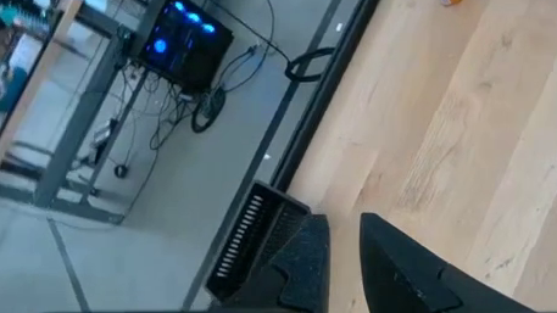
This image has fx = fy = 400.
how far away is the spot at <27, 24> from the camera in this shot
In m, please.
2.205 m
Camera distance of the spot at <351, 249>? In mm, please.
438 mm
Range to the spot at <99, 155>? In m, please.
2.678 m
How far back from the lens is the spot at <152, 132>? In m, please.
2.885 m
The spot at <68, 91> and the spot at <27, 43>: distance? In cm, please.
61.5 cm
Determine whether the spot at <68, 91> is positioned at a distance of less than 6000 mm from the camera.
yep
